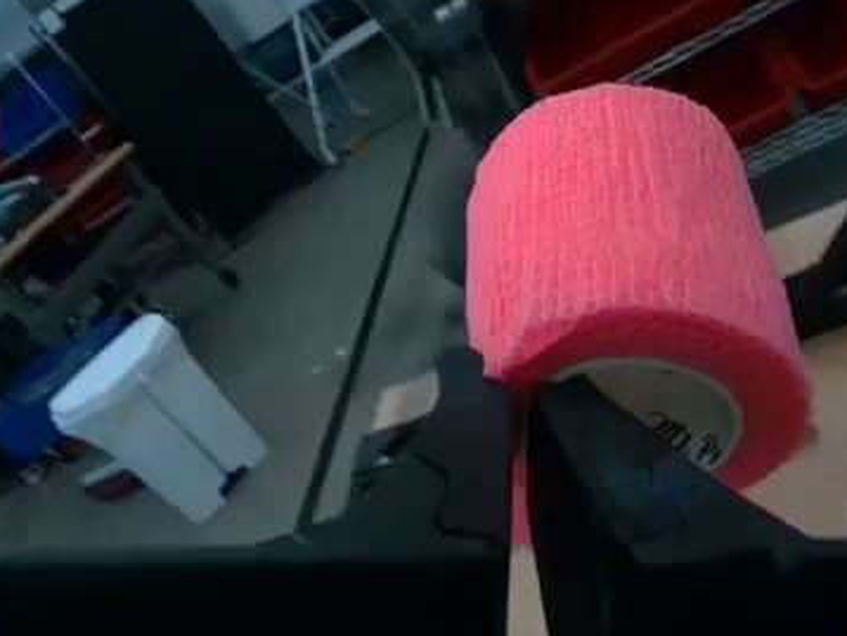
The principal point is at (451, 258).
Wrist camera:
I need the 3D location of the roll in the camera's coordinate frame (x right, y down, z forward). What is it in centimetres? (2.2, 0.5, 9.5)
